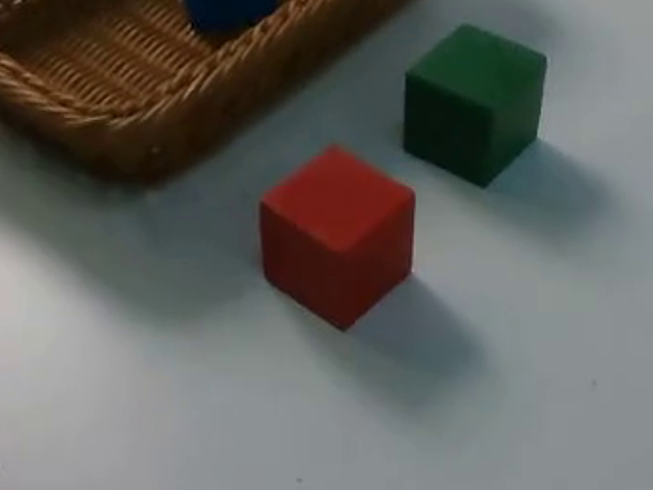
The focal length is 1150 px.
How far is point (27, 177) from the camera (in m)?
0.594
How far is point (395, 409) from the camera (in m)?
0.486
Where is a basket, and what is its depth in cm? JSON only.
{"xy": [48, 4], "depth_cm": 67.0}
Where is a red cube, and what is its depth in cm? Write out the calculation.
Position in the image: (335, 219)
Edge pixels: (271, 189), (404, 278)
Size in pixels = √((404 − 271)² + (278 − 189)²) = 160 px
Physical size ≈ 7.5 cm
Distance from the camera = focal length × physical size ÷ size in pixels = 1150 × 7.5 ÷ 160 = 53.9 cm
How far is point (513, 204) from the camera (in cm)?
56.7
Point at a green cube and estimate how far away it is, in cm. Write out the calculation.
Position in the image: (473, 92)
Edge pixels: (446, 168), (498, 37)
Size in pixels = √((498 − 446)² + (168 − 37)²) = 141 px
Physical size ≈ 6.8 cm
Distance from the camera = focal length × physical size ÷ size in pixels = 1150 × 6.8 ÷ 141 = 55.5 cm
